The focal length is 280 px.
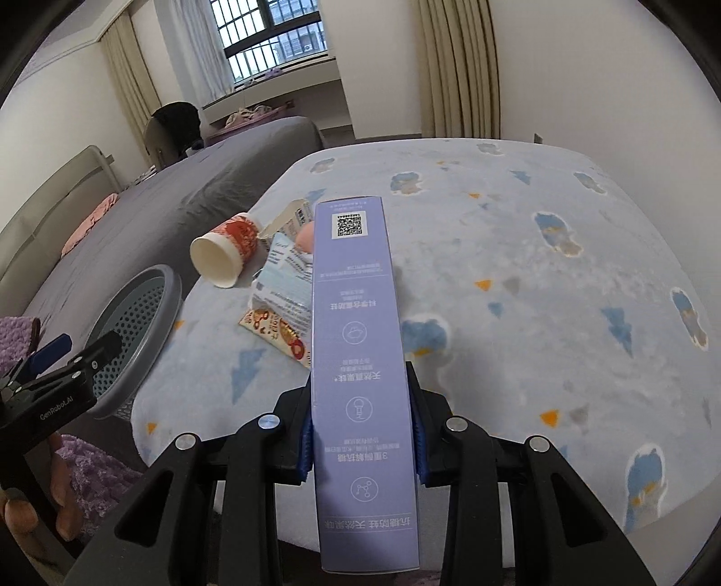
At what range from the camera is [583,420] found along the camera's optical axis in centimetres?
14.0

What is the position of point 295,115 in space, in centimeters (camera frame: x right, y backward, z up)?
(-63.4, -210.8, 182.3)

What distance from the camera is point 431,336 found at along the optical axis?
21.6 cm

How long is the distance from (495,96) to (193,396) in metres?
1.99

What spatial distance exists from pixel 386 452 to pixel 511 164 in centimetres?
51.1

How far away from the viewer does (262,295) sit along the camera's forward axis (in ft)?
0.69

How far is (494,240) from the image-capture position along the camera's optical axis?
0.898 feet

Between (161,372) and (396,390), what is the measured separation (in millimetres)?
285

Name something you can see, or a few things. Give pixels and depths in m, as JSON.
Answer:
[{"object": "long lilac carton", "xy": [360, 360], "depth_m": 0.093}]

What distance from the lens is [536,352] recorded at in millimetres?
185

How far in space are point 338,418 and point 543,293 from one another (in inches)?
8.87

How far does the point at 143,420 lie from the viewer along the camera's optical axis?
205 mm

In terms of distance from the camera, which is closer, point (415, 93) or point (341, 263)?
point (341, 263)

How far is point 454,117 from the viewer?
1409mm

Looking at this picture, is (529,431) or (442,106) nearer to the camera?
(529,431)

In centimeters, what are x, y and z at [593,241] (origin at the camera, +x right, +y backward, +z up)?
(28.4, -24.5, 8.2)

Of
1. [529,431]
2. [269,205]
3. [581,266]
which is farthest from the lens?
[269,205]

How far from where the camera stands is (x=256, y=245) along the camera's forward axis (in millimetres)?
327
